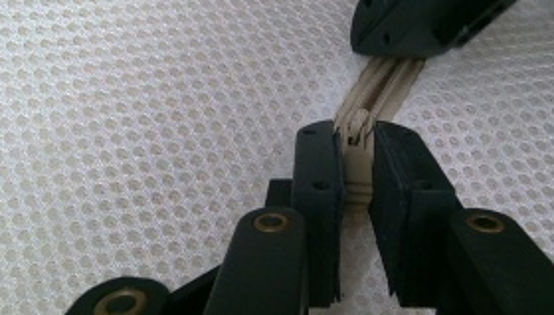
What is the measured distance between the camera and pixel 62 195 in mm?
116

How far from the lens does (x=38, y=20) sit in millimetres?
128

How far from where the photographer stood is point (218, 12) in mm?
129

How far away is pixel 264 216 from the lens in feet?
0.227

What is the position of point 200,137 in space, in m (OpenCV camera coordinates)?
(-0.020, -0.005, 0.119)

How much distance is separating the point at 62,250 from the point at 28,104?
4.1 centimetres

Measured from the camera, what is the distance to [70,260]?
0.111m

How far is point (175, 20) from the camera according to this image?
0.128m

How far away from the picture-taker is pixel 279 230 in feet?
0.215

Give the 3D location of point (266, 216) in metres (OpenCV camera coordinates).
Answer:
(-0.002, 0.009, 0.069)

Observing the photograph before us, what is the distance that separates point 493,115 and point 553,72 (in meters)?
0.026

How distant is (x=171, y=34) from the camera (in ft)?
0.416

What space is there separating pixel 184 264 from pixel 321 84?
0.060 metres

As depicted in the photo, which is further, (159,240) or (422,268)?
(159,240)

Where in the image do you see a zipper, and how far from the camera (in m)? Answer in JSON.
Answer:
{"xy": [378, 90], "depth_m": 0.115}

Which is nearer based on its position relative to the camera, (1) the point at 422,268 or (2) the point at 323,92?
(1) the point at 422,268

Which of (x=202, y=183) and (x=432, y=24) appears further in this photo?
(x=202, y=183)

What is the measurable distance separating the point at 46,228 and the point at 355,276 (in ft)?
0.257
